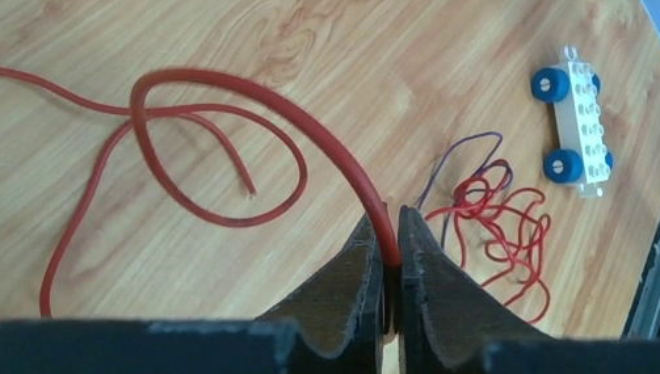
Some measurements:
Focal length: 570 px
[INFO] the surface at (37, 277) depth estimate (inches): 9.2
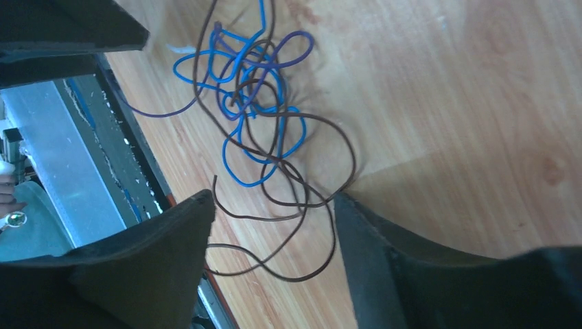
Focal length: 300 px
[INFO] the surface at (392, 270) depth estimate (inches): 2.8
